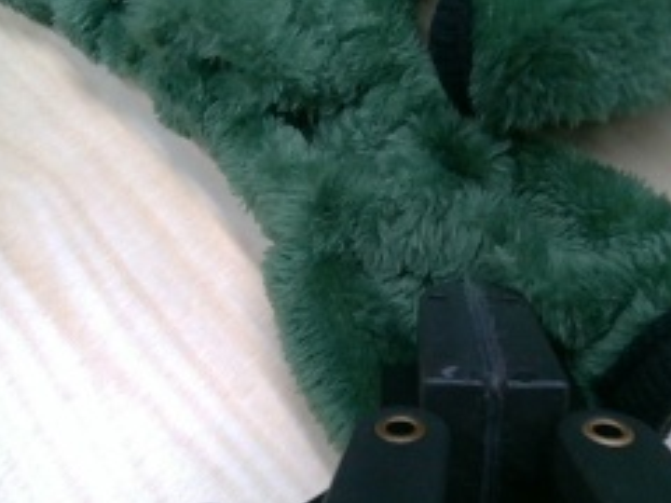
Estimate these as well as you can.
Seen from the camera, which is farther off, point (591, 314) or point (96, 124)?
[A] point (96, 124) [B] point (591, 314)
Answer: A
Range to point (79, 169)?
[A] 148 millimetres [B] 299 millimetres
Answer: A
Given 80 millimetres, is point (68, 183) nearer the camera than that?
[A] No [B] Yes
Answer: A
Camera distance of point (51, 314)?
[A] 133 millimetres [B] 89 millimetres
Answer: A
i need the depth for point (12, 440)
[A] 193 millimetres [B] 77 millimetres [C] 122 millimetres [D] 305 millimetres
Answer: C
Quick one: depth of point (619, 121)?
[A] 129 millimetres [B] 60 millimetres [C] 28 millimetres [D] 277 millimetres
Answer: A
